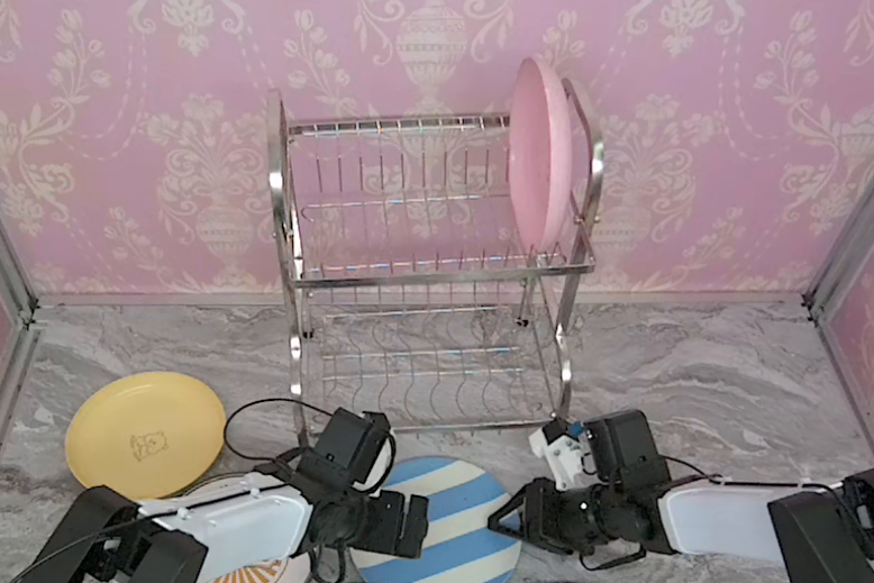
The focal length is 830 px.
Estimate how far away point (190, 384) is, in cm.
110.5
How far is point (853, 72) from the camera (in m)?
0.987
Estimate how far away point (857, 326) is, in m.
1.197
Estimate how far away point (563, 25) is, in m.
0.946
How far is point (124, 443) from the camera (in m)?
1.074
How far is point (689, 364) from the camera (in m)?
1.163
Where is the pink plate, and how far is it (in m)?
(549, 153), 0.762 m
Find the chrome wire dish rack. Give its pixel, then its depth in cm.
(412, 304), 123.9 cm
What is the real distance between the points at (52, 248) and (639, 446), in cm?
86.6
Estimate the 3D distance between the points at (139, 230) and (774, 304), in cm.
93.6
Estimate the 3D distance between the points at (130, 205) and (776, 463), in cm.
91.6
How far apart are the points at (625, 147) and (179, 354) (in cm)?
66.2
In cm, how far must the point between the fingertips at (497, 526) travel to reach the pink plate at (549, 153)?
43.9
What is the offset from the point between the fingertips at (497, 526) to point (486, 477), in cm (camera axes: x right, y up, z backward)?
-0.6, 5.1, -4.6
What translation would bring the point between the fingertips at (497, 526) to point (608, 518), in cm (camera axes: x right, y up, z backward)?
9.5, 3.1, 13.0
